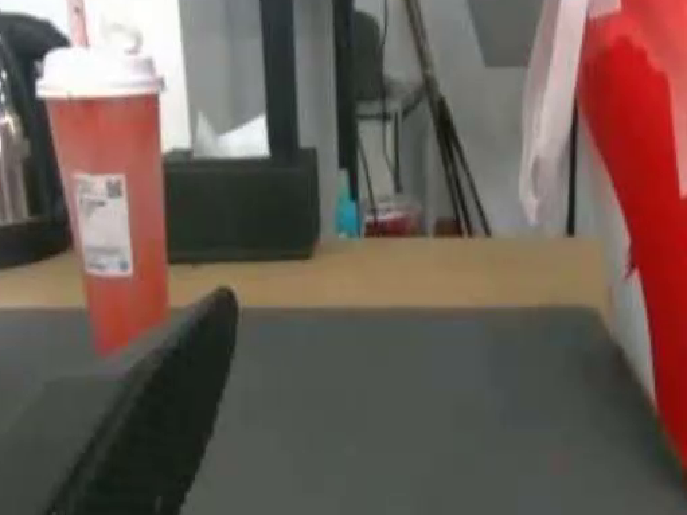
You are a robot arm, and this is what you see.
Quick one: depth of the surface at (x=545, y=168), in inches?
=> 15.7 in
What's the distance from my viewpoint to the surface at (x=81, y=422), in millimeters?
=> 89 mm
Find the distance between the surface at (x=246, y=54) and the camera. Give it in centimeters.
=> 111.3 cm
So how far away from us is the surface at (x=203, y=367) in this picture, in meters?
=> 0.112 m
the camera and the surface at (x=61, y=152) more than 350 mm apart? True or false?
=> true
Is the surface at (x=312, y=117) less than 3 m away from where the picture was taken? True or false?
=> true
